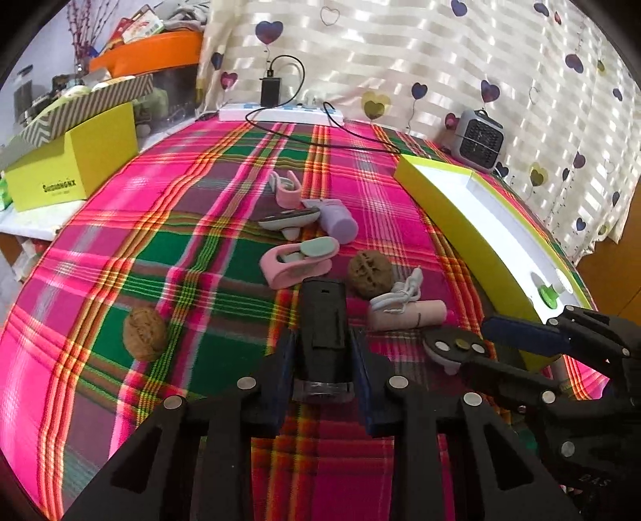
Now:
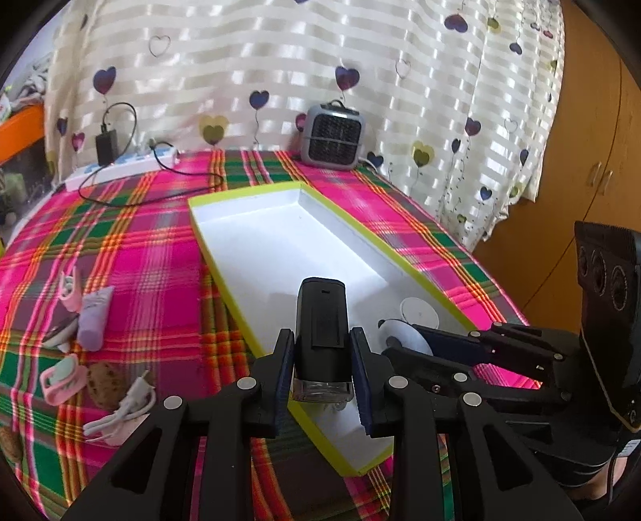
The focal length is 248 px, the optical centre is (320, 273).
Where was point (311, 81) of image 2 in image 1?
[461, 87]
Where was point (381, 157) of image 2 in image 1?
[506, 169]
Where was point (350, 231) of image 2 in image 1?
[512, 218]
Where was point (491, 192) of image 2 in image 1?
[585, 224]
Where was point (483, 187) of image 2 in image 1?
[579, 218]
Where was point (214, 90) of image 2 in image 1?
[380, 71]
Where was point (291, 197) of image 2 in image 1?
[462, 181]
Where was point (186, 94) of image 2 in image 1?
[354, 67]
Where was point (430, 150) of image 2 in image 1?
[544, 173]
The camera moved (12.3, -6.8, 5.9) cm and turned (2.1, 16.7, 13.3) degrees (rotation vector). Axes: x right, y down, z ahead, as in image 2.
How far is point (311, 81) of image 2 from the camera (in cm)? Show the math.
In image 1: (461, 87)
Lens distortion: too large to triangulate
Estimated depth: about 41.6 cm
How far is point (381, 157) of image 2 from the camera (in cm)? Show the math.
In image 1: (506, 169)
Lens distortion: too large to triangulate
Estimated depth: about 57.5 cm
